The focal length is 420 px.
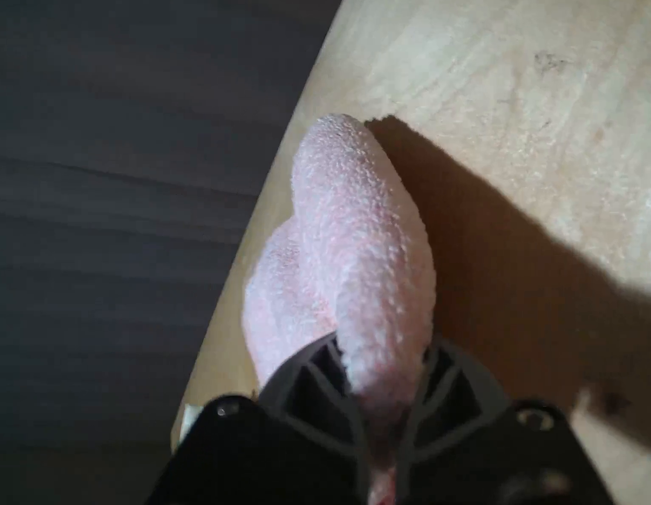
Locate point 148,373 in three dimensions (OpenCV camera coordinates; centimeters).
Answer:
(-66.6, 45.5, 159.7)

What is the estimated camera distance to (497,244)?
0.464ft

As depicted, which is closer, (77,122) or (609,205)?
(609,205)

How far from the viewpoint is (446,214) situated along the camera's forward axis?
0.544 ft

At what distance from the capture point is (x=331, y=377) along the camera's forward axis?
9.6 cm

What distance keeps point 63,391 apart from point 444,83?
1.83m

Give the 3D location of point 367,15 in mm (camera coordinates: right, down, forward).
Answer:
(23, -145, 237)

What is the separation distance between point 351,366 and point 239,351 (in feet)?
1.06

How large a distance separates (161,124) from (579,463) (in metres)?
0.97

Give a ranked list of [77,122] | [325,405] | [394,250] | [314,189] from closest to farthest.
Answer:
[325,405], [394,250], [314,189], [77,122]

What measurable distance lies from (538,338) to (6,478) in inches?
92.50

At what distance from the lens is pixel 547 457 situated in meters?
0.06

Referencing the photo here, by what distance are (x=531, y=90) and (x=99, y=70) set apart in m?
0.87

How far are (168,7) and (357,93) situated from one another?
0.66m

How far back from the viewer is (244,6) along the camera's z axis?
2.422 feet

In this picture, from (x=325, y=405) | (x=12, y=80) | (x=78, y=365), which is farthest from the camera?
(x=78, y=365)

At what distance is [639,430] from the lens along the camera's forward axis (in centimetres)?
9.4

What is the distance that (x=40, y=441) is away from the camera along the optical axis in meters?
1.81

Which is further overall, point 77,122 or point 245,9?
point 77,122

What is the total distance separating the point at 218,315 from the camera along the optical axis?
0.48m

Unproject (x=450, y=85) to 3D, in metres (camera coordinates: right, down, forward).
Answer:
(0.053, -0.072, 0.168)

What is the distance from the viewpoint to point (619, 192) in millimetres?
102

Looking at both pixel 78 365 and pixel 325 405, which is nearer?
pixel 325 405
